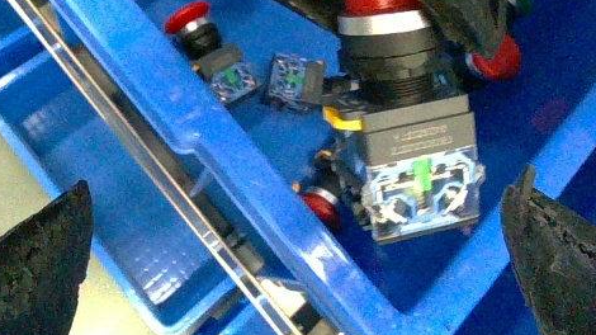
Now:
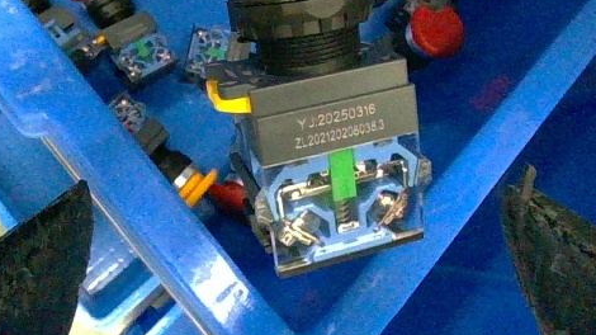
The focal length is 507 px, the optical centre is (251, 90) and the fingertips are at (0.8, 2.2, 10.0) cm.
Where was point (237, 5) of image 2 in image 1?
[351, 57]
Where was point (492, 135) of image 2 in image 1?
[553, 151]
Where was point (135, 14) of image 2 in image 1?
[223, 45]
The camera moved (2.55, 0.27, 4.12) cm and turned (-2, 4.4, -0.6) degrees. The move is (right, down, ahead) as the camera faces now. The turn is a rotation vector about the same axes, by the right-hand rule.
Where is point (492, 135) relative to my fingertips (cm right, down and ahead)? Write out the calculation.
Match in image 1: (553, 151)
Lens distortion: small, but the shift is too small to rely on once the turn is undone
Estimated depth ≈ 19.1 cm
Right of the camera = (x - centre x) * depth / focal length = (492 - 251) * 19.1 / 507 = 9.1 cm
Down from the camera = (y - centre y) * depth / focal length = (135 - 90) * 19.1 / 507 = 1.7 cm
From the fingertips = (right, down, depth) - fingertips = (9.1, 1.7, 19.1) - (0.8, 2.2, 10.0) = (8.3, -0.5, 9.1) cm
If I closed now, would that point be between the fingertips? no
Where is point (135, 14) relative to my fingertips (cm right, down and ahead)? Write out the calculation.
Match in image 1: (223, 45)
Lens distortion: small
Without the rotation = (223, 45) rotated by (2, -4.4, 0.6) degrees = (184, 26)
Disparity in x = 184 - 135 = 49 px
Pixels from centre = 184 - 251 = -67 px
Depth = (focal length * move right - pixels from centre * move ahead) / disparity = (507 * 2.55 - (-67) * 4.12) / 49 = (1292.85 - (-276.04)) / 49 = 1568.89 / 49 = 32.0 cm
Right of the camera = (x - centre x) * depth / focal length = (135 - 251) * 32.0 / 507 = -7.3 cm
Down from the camera = (y - centre y) * depth / focal length = (14 - 90) * 32.0 / 507 = -4.8 cm
From the fingertips = (right, down, depth) - fingertips = (-7.3, -4.8, 32.0) - (0.8, 2.2, 10.0) = (-8.1, -7.0, 22.0) cm
If I closed now, would that point be between the fingertips? no
